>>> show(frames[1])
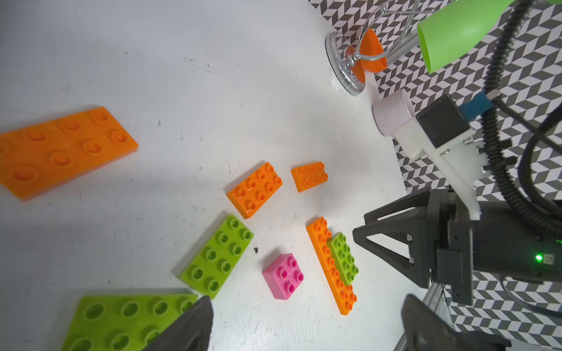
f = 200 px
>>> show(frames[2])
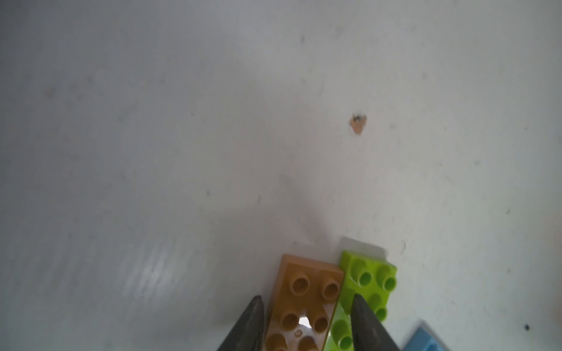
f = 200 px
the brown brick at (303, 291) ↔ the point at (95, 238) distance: 3.5 inches
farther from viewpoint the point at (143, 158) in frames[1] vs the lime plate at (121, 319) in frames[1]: the point at (143, 158) in frames[1]
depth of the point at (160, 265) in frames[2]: 3.4 inches
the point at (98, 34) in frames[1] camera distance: 6.2 inches
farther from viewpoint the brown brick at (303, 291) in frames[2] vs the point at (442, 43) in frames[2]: the point at (442, 43) in frames[2]
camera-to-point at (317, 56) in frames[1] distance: 16.4 inches
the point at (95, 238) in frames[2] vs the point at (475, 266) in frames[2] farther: the point at (475, 266) in frames[2]
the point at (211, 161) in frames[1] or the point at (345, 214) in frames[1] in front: the point at (211, 161) in frames[1]
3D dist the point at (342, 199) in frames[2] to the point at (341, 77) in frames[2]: 2.3 inches
